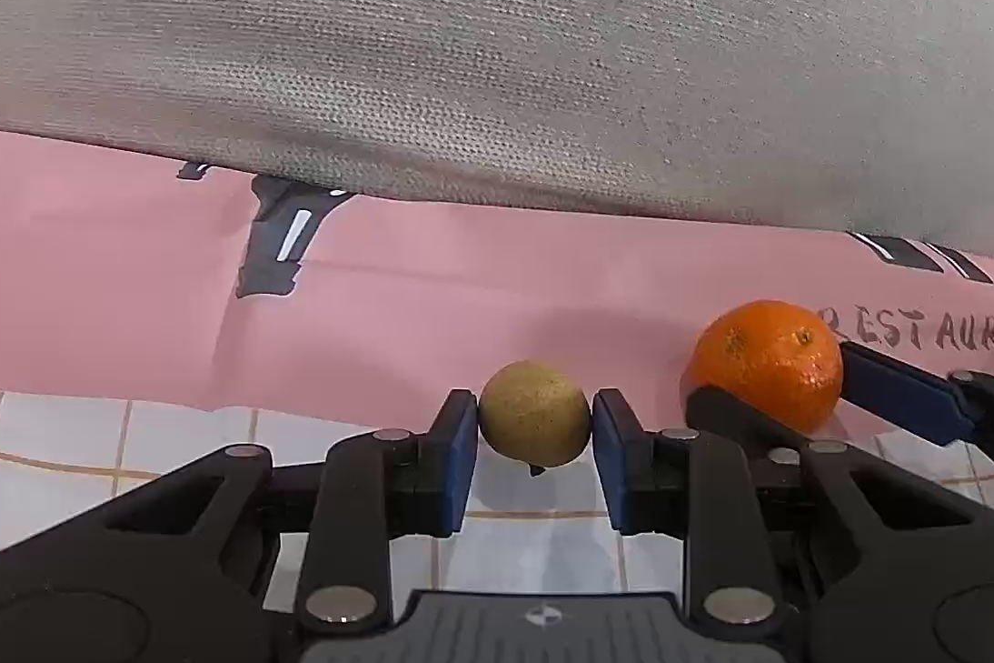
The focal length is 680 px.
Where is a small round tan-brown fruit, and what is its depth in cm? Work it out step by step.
Position in the image: (536, 424)
Edges: (513, 458), (558, 370)
Span in pixels = √((558 − 513)² + (458 − 370)²) = 99 px
Actual span ≈ 2.2 cm
Depth = focal length × actual span / span in pixels = 680 × 2.2 / 99 = 15.1 cm
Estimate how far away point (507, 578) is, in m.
0.15
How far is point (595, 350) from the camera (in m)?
0.21
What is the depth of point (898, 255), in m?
0.29
